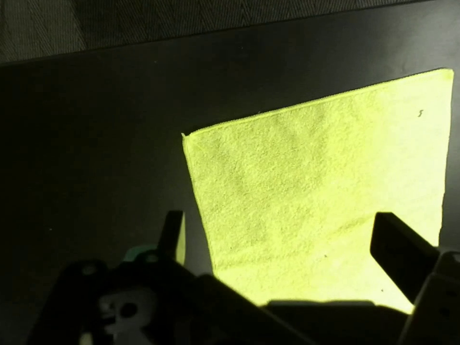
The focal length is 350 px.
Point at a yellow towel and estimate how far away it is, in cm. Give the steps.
Location: (300, 168)
Opposite edges: (208, 243), (444, 185)
Size in the image = √((444 - 208)² + (243 - 185)²) = 243 px
Real size ≈ 31.6 cm
Depth = focal length × real size / size in the image = 350 × 31.6 / 243 = 45.5 cm
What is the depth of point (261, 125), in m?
0.42
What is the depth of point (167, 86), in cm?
40.8
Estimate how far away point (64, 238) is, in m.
0.50
